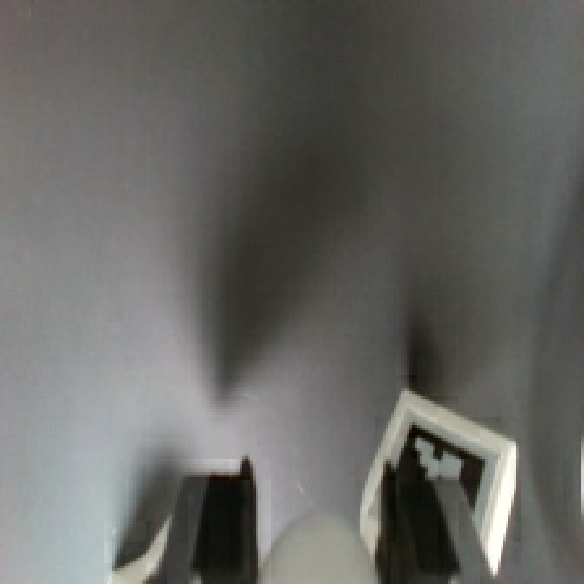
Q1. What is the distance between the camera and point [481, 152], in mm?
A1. Roughly 107 millimetres from the viewpoint.

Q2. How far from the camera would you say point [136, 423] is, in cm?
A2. Around 14.0 centimetres.

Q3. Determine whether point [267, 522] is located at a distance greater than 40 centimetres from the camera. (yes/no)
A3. No

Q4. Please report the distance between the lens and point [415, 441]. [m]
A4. Roughly 0.097 metres.

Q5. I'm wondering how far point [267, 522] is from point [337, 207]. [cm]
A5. approx 7.5 centimetres

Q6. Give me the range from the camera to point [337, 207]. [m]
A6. 0.113 metres or so.

